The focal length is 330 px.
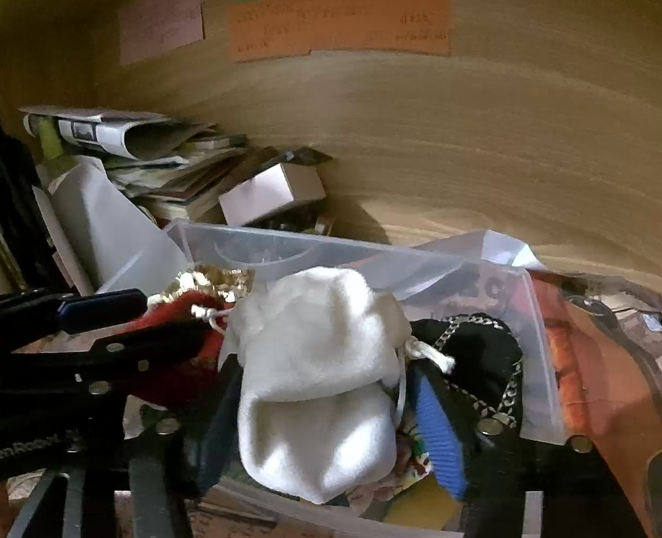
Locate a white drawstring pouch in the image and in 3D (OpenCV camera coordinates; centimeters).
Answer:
(319, 387), at (-0.3, 3.2, 8.5)

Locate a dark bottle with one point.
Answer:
(0,179)

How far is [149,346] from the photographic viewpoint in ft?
0.365

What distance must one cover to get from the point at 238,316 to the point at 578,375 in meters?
0.242

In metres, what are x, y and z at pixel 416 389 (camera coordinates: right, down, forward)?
(0.028, 0.040, 0.101)

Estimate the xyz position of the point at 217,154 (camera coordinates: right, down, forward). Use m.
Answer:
(-0.101, -0.104, 0.270)

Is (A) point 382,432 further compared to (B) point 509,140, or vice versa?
(B) point 509,140

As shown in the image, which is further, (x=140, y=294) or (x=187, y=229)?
(x=187, y=229)

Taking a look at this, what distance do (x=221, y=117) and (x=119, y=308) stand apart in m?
0.246

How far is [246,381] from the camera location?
88 mm

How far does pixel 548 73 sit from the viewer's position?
180 mm

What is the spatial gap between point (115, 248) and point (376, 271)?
222mm

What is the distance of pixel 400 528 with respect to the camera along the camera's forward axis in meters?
0.077

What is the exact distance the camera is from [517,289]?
0.586 feet

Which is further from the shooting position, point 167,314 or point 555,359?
point 555,359

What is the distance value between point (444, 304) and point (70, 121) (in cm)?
35.7

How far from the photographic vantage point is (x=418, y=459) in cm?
9.6

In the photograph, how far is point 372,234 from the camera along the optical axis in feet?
1.076

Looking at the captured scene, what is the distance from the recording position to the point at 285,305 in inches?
4.12
